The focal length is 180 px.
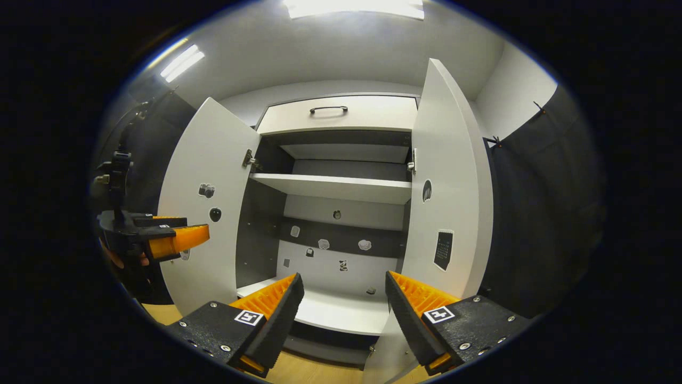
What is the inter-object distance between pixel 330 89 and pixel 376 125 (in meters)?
1.817

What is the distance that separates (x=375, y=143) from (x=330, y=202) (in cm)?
29.5

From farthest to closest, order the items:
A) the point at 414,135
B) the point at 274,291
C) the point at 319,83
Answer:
1. the point at 319,83
2. the point at 414,135
3. the point at 274,291

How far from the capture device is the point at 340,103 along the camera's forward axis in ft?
1.411

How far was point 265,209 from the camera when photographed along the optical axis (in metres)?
0.556

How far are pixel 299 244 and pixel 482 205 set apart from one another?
62.5 centimetres

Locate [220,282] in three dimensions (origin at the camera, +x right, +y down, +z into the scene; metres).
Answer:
(-0.364, 0.296, 0.349)

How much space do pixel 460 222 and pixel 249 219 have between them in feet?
1.793

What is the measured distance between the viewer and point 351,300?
52.2 cm

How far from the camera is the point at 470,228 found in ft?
0.345

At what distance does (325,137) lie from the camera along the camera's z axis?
0.457m

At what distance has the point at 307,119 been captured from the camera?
430mm

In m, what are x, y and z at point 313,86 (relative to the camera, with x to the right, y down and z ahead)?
(-0.364, -1.548, 1.698)

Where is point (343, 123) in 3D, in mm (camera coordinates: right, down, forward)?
(3, -214, 407)

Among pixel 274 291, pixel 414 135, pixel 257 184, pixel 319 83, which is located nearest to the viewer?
pixel 274 291

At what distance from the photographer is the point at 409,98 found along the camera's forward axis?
1.321 ft

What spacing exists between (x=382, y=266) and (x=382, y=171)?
0.408m

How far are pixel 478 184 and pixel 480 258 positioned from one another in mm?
65

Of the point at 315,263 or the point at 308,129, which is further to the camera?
the point at 315,263

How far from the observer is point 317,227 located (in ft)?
2.036

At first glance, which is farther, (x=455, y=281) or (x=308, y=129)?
(x=308, y=129)

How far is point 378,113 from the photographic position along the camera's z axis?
1.304 feet

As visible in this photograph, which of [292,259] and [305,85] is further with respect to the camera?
[305,85]
